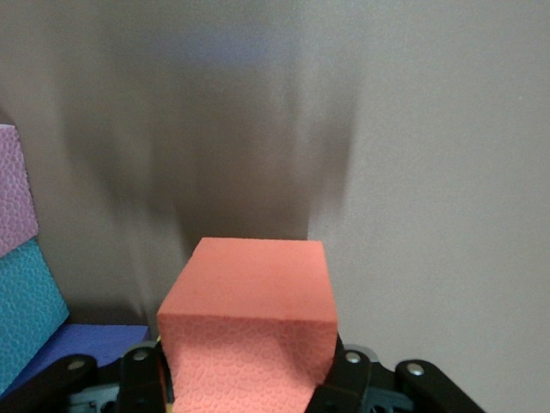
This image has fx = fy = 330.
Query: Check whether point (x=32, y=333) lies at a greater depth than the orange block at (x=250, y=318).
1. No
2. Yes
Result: 2
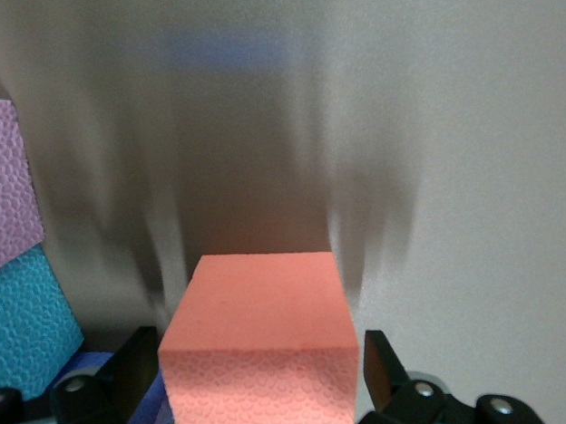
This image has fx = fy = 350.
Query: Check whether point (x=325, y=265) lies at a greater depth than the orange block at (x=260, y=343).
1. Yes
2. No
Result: 1
